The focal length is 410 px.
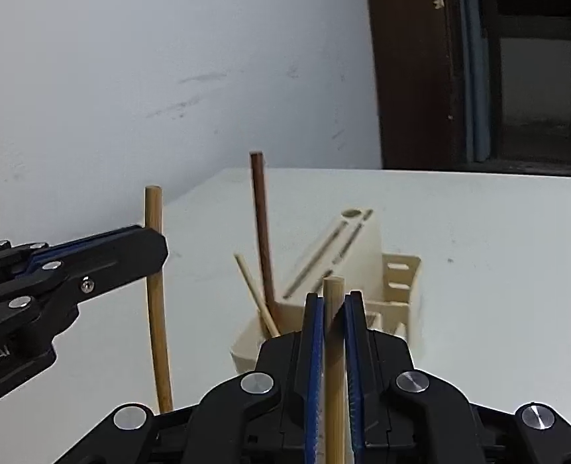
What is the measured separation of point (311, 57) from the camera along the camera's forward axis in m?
1.665

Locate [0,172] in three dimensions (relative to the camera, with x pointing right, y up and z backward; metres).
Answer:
(-0.592, 0.110, -0.683)

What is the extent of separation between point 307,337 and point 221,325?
44.3 cm

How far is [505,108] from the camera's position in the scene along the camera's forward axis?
121.25 inches

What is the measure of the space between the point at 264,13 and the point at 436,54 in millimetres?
1209

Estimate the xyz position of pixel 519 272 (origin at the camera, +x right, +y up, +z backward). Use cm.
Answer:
(32.3, -6.1, -50.1)

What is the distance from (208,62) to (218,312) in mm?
883

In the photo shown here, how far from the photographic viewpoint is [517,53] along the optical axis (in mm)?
2825

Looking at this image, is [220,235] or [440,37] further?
[440,37]

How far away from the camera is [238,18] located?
4.052 ft

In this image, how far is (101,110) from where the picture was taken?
879mm

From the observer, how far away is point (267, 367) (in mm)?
92

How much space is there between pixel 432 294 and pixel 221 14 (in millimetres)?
1102

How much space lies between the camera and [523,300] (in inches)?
17.55

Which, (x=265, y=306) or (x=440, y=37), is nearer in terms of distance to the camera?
(x=265, y=306)

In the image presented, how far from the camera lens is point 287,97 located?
5.070 ft

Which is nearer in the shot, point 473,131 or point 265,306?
point 265,306

